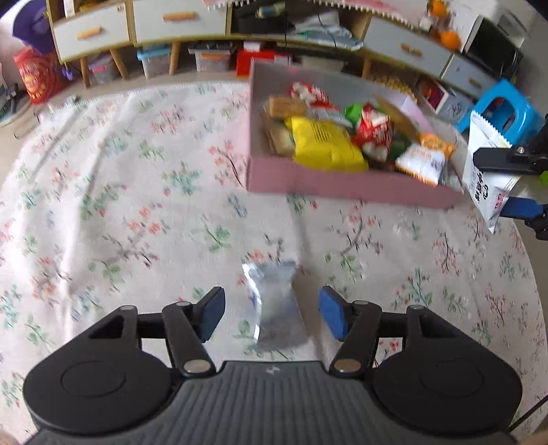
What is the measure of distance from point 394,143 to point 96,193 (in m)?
0.306

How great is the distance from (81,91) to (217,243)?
123.6 cm

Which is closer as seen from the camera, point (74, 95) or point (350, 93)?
point (350, 93)

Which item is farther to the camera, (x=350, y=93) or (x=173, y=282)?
(x=350, y=93)

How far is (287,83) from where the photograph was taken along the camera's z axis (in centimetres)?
30.8

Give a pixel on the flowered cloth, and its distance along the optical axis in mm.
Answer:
(120, 204), 203 mm

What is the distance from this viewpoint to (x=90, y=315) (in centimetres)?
15.3

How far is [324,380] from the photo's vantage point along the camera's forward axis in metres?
0.055

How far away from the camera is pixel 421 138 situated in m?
0.230

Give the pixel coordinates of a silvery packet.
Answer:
(274, 307)

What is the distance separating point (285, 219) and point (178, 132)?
15.6 centimetres

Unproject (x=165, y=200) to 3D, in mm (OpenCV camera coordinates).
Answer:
(-95, -29, 212)

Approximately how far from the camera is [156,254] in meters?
0.188

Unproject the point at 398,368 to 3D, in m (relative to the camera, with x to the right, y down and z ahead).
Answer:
(0.033, 0.036, 0.054)

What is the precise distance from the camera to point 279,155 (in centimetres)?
22.6

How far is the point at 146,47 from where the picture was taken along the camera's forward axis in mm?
754

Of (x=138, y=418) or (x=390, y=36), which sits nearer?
(x=138, y=418)

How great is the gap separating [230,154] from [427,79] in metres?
1.458

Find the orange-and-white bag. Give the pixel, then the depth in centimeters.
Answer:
(424, 161), 21.5 centimeters

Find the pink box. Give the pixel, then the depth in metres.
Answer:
(343, 186), 0.226 metres

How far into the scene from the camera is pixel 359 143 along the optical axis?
20.3 cm
